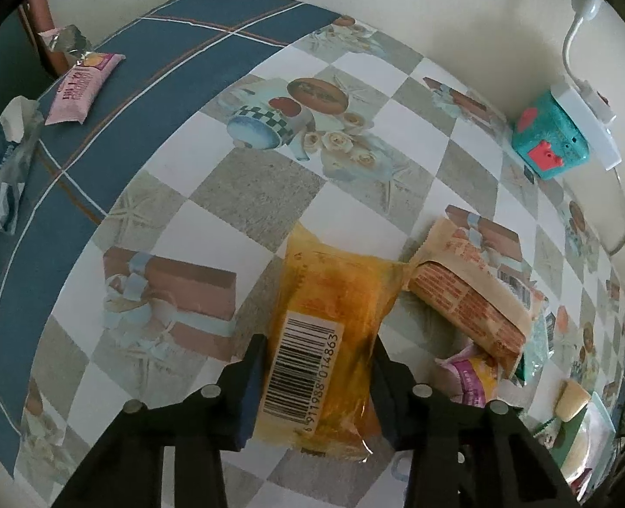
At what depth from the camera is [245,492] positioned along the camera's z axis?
11.1cm

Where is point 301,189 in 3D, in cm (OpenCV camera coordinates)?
(-0.7, -4.2, 16.9)

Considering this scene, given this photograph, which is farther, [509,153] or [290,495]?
[509,153]

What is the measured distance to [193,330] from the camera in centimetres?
13.5

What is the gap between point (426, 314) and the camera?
161mm

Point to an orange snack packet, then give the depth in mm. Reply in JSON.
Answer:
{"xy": [336, 287], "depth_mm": 112}

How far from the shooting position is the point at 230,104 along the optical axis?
179 millimetres

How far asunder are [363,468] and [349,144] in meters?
0.224

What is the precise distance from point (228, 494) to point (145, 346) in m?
0.106

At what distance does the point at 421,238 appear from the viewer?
176 millimetres

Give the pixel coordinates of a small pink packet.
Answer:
(82, 89)

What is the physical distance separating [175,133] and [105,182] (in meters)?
0.064

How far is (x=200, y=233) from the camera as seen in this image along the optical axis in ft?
0.493

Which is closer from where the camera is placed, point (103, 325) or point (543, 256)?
point (103, 325)

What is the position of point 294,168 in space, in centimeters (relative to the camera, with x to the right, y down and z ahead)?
(-1.2, -5.7, 17.2)

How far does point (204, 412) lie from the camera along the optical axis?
6.4cm

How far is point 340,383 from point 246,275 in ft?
0.264

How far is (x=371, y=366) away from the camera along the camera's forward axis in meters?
0.102

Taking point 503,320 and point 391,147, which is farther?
point 391,147
